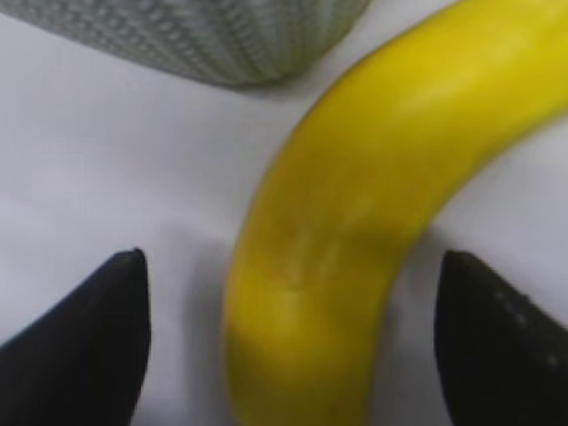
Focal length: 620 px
Does the banana near (559, 33) lie on the left-hand or right-hand side of the gripper? Return JSON.
=> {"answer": "right"}
Is the banana near (559, 33) beyond where the jaws end up after a 10 millimetres advance along their pointing direction? Return JSON.
=> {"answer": true}
Find how much the banana near (559, 33) is above or below the end effector axis, per the wrist camera. I need it in mm. Return JSON. Count up as positive.
=> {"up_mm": 49}
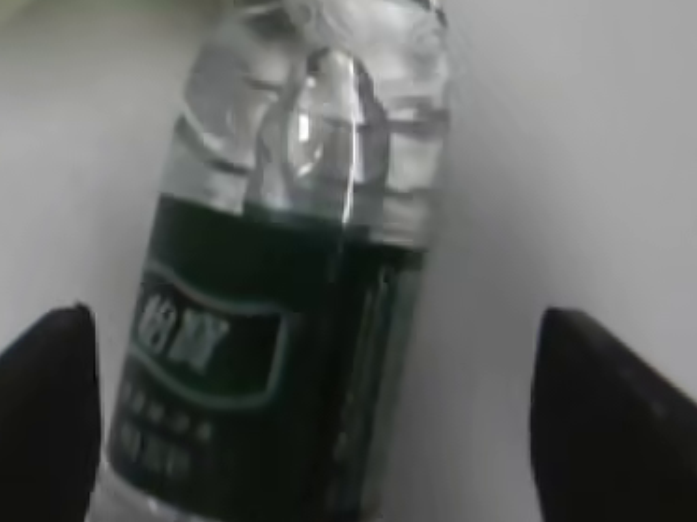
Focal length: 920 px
Does the bottle near (238, 498) lie on the left-hand or right-hand side of the gripper? Return JSON.
=> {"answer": "left"}
Is the bottle near (238, 498) beyond where the jaws end up after a 15 millimetres advance along their pointing direction? Return JSON.
=> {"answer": true}
Find how much the bottle near (238, 498) is above or below the end effector axis, per the wrist camera. I need it in mm. Return JSON. Positive means up.
=> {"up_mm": -47}
